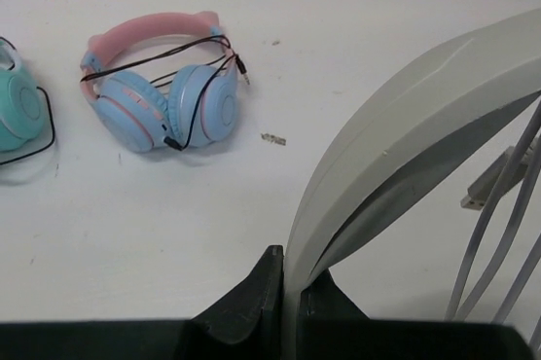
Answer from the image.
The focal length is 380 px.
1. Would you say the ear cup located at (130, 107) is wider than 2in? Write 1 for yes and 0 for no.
1
